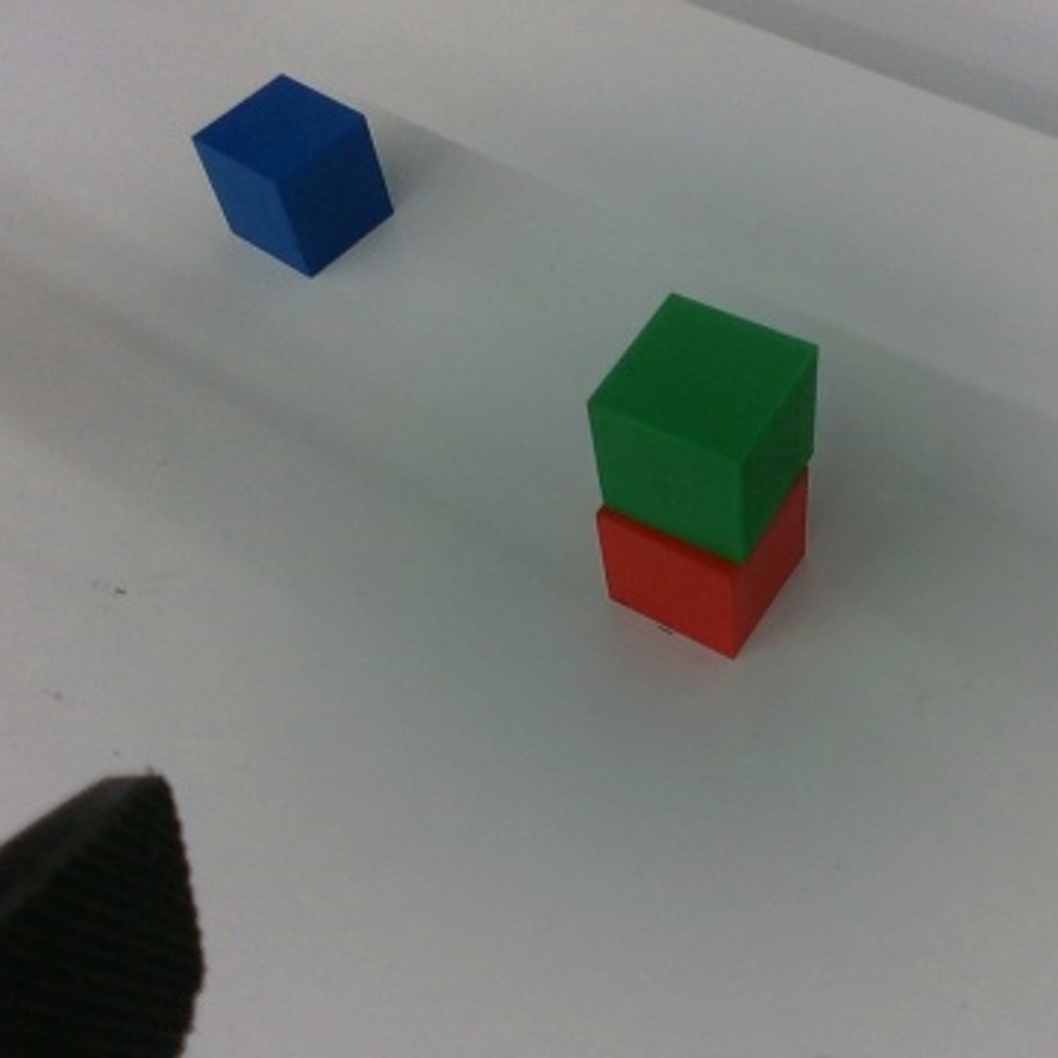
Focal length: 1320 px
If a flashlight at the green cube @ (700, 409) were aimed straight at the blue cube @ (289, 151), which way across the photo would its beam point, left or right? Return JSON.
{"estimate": "left"}

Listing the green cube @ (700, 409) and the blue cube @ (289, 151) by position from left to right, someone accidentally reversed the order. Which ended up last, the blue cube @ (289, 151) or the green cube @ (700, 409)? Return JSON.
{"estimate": "the blue cube"}

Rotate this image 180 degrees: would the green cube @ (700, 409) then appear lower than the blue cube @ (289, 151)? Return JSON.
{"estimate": "no"}

